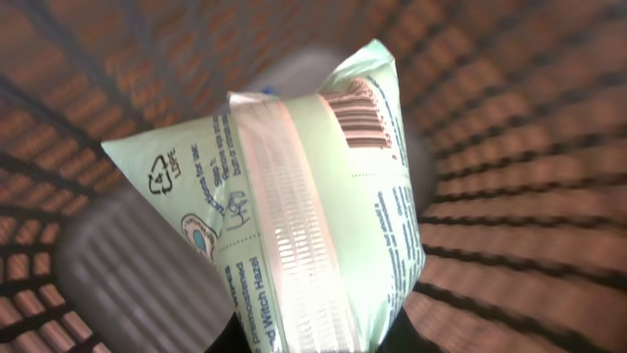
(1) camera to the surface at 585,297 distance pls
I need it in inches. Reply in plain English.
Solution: The distance from the camera to the surface at 585,297 is 5.8 inches.
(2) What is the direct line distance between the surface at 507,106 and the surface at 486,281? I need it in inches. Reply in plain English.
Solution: The surface at 486,281 lies at a distance from the surface at 507,106 of about 6.3 inches.
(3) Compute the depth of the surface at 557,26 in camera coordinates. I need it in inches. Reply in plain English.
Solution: Looking through the camera, the surface at 557,26 is about 8.1 inches away.
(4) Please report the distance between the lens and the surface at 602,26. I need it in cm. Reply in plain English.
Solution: From where the picture was taken, the surface at 602,26 is about 18.8 centimetres away.
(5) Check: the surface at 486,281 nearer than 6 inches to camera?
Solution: no
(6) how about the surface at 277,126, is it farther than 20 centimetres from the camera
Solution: no
